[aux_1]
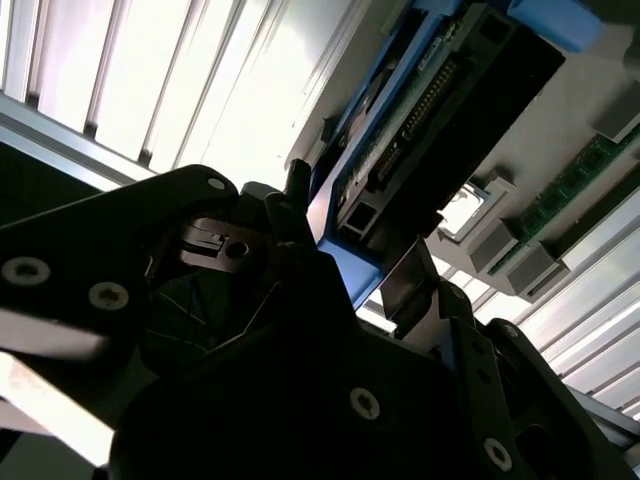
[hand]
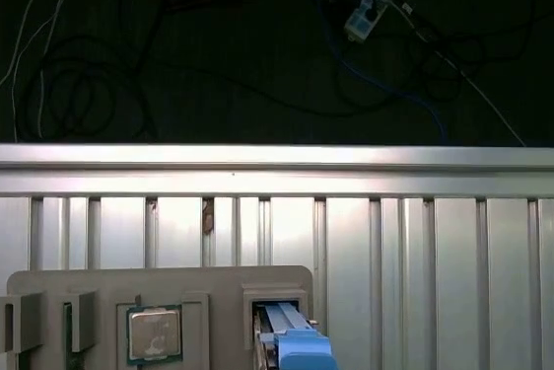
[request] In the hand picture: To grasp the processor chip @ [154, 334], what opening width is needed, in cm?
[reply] ~3.3 cm
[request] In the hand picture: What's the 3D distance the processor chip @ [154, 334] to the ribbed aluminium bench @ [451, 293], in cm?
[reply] ~21.1 cm
